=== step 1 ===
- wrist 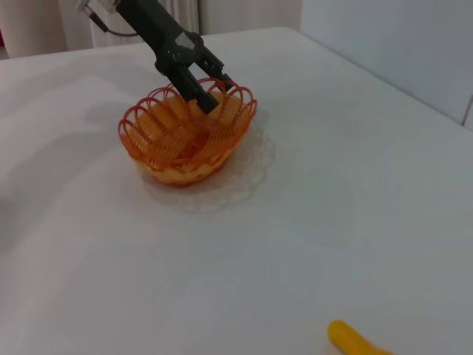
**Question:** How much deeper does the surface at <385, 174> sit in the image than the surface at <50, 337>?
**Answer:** Roughly 157 mm.

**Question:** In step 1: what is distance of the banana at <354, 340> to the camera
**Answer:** Roughly 270 mm.

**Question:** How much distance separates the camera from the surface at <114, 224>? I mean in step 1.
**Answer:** Roughly 378 mm.

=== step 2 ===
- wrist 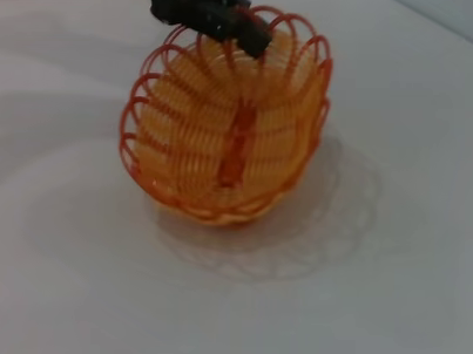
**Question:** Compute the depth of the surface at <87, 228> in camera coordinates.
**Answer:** Roughly 412 mm.

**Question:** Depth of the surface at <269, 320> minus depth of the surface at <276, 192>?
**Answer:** Roughly -58 mm.

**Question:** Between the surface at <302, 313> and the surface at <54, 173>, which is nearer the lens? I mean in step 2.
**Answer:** The surface at <302, 313>.

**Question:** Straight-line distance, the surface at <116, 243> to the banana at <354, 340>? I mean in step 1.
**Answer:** Roughly 195 mm.

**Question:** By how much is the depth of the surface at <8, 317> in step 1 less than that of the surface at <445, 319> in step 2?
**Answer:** 48 mm.

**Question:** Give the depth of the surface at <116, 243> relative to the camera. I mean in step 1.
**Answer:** Roughly 359 mm.

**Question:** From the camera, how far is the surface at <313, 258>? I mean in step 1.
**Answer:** Roughly 349 mm.

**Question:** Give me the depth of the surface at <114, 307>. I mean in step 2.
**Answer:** Roughly 357 mm.

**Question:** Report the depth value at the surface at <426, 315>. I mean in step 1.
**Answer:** Roughly 306 mm.

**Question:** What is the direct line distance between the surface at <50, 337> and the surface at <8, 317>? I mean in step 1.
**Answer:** Roughly 37 mm.

